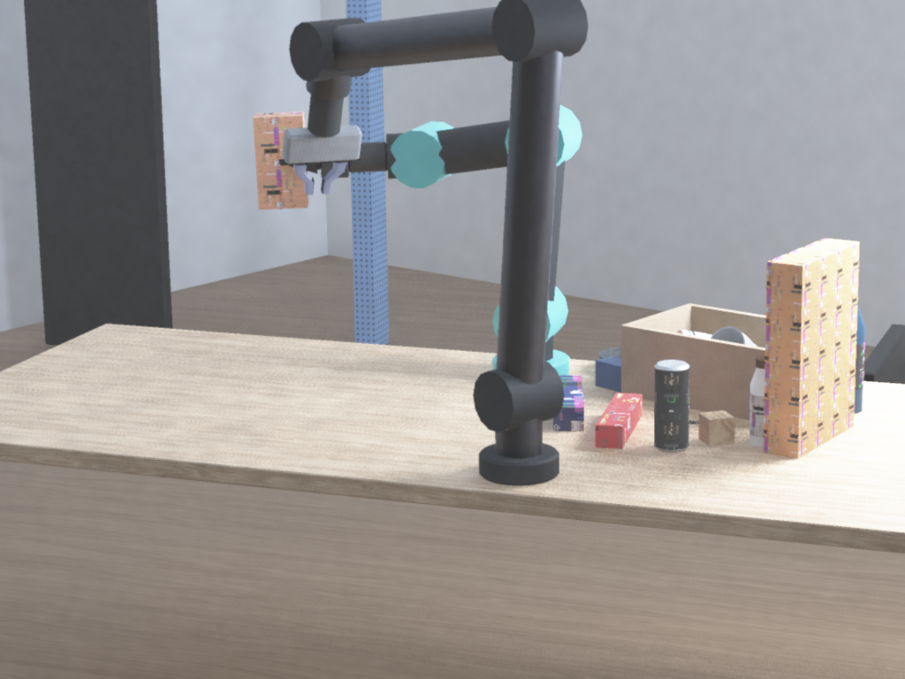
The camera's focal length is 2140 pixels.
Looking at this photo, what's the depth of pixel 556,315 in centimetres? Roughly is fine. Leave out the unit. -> 366
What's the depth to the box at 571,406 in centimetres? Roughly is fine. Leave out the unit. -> 338
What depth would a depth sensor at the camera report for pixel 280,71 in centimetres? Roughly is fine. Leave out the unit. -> 745
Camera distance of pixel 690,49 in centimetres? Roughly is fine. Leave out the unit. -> 655
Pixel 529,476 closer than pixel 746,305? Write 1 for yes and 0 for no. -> 1
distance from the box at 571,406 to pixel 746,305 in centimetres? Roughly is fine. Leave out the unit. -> 331
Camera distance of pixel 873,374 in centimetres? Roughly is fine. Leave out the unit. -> 477
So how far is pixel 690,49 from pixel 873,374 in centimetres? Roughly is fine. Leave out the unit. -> 204
